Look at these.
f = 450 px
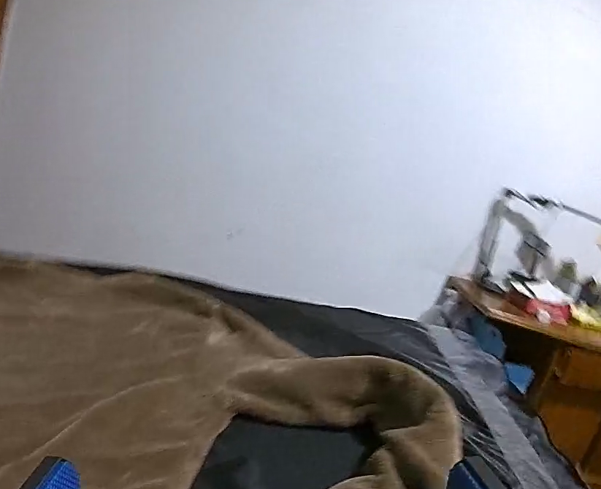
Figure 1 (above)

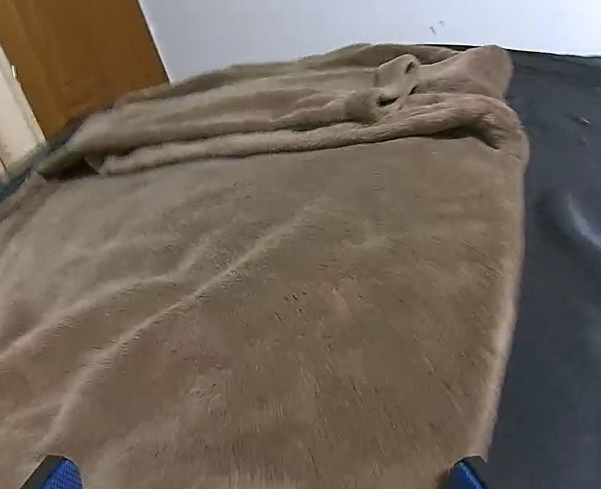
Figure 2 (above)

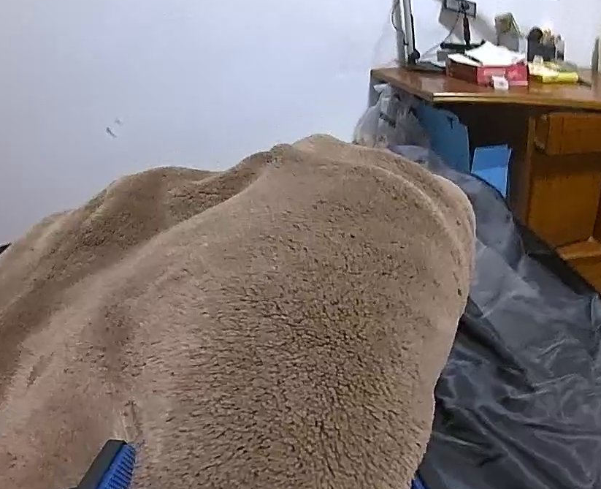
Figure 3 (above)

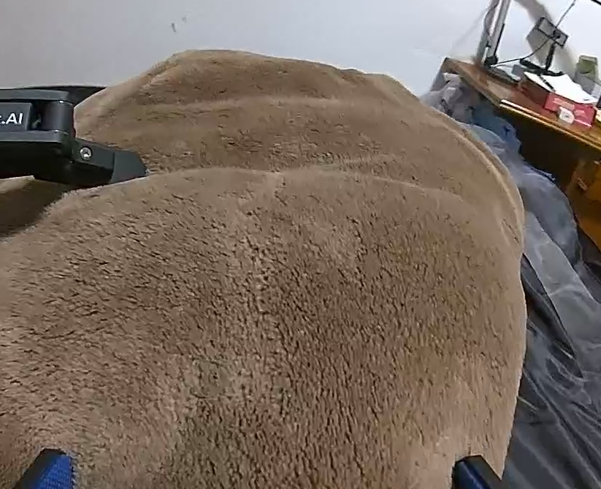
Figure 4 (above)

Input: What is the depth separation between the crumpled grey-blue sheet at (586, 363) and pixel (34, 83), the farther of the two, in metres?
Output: 1.23 m.
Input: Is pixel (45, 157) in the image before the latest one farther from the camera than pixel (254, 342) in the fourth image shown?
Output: Yes.
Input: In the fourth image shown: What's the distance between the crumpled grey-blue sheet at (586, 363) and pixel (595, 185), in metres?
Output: 1.35 m.
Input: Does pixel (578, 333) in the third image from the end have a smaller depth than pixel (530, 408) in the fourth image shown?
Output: Yes.
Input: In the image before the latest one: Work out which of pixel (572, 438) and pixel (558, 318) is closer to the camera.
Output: Pixel (572, 438).
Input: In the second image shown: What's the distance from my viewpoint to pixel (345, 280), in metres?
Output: 0.19 m.
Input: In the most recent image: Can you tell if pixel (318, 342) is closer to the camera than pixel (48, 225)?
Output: Yes.
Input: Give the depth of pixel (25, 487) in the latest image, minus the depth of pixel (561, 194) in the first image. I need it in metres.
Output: -1.87 m.
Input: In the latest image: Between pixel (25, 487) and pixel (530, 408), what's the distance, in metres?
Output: 0.23 m.
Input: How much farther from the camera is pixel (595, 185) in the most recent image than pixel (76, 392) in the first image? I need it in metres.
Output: 0.92 m.
